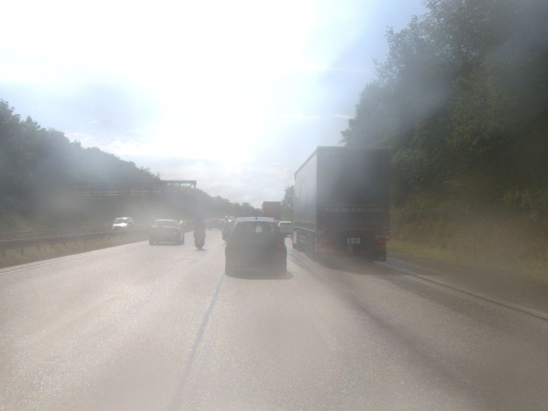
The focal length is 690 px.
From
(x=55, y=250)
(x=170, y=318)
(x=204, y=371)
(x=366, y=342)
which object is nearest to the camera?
(x=204, y=371)

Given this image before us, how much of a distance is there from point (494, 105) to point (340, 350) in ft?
85.7

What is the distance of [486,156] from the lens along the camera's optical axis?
4040 cm

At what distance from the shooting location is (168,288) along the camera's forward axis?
1533cm

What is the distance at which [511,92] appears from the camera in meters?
31.4

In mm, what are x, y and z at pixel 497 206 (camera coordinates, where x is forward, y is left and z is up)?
(38366, -12315, -55)

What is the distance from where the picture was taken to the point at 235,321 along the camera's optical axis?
1040 centimetres

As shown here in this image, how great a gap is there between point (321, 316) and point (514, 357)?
387 centimetres

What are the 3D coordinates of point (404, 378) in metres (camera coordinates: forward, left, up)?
(6.86, -1.29, -1.63)

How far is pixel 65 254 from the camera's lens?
28.3m

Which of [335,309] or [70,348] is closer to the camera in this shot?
[70,348]

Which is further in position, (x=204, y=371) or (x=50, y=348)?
(x=50, y=348)

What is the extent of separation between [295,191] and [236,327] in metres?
27.8

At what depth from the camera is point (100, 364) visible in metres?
7.34

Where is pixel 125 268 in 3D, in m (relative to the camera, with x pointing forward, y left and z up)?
(22.04, 4.76, -1.90)

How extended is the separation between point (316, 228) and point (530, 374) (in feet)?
55.1

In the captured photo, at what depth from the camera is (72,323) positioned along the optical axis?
10.2m

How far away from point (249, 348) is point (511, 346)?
3301 mm

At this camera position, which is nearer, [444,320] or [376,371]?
[376,371]

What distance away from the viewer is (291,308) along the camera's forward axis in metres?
12.2

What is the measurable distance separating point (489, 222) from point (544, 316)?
2428cm

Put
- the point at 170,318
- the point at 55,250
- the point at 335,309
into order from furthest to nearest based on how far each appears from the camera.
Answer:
the point at 55,250 > the point at 335,309 > the point at 170,318

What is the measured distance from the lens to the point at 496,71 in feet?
105
